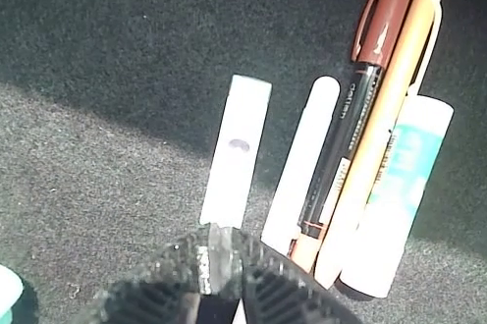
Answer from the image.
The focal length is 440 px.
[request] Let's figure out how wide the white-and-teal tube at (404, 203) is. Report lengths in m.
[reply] 0.020 m.
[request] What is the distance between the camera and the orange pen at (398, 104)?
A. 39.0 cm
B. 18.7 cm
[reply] B
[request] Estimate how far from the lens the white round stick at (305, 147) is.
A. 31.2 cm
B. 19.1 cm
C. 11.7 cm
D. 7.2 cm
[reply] B
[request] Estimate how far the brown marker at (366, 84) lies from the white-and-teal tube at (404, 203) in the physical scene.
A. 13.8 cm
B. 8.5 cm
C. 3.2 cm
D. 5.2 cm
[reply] D
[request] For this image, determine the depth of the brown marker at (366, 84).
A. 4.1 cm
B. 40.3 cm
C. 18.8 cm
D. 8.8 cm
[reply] C
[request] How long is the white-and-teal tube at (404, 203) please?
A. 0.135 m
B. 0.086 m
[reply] B
